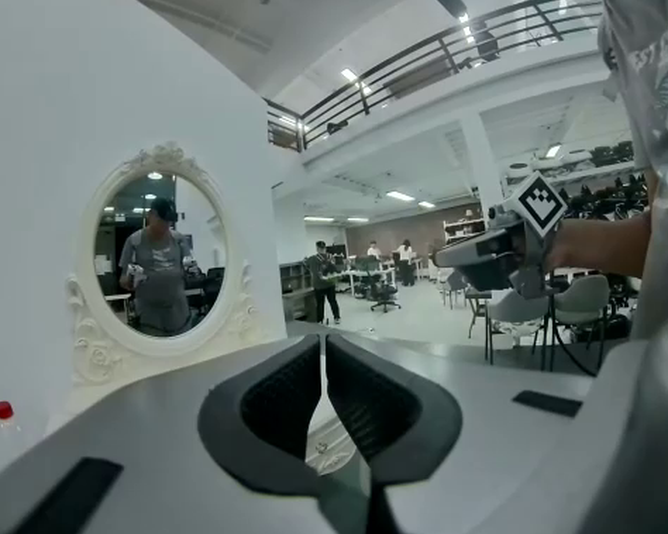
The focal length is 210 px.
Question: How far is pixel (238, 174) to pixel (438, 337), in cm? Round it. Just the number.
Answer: 304

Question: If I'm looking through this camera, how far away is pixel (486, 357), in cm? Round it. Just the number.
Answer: 171

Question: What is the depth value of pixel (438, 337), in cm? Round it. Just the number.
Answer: 278

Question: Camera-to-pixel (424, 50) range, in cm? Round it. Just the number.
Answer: 173

